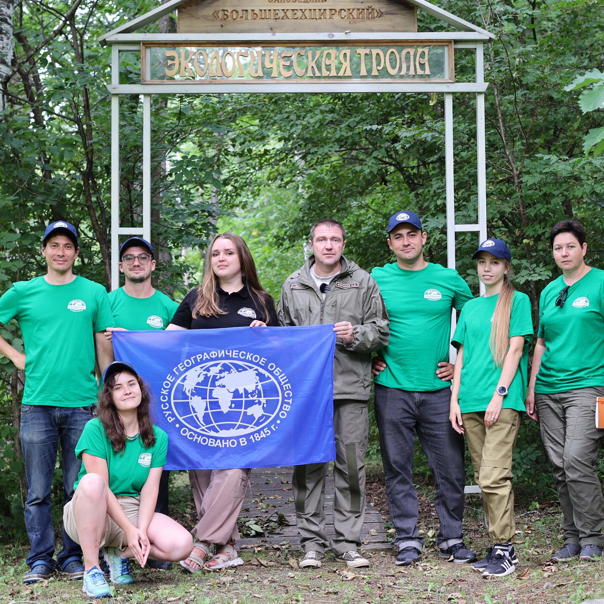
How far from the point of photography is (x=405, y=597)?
168 inches

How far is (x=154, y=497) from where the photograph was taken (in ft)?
14.6

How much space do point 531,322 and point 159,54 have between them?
3.53m

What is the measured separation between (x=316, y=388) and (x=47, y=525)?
1988 millimetres

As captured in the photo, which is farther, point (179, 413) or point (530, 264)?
point (530, 264)

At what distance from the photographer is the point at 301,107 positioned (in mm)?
8908

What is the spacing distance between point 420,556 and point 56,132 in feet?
19.3

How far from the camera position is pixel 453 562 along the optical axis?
4953mm

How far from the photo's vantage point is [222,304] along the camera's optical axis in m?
5.08

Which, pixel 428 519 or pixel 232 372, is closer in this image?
pixel 232 372

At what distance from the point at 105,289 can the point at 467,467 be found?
426 centimetres

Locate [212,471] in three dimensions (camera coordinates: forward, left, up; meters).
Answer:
(5.04, 0.62, -1.17)

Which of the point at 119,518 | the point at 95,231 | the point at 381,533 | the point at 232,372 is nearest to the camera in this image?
the point at 119,518

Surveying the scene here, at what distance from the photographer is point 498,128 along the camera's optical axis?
7.32 m

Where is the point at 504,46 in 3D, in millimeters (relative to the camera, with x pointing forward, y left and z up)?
(6920, -1933, 2440)

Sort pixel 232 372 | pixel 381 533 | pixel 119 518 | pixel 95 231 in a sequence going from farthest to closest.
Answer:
pixel 95 231
pixel 381 533
pixel 232 372
pixel 119 518

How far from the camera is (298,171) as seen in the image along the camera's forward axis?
35.7ft

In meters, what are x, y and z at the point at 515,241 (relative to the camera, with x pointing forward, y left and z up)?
(7.20, -2.11, 0.60)

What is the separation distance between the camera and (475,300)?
198 inches

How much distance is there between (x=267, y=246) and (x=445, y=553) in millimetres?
16892

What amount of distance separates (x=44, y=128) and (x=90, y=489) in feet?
14.5

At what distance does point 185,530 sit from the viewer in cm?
450

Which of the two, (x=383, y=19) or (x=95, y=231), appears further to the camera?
(x=95, y=231)
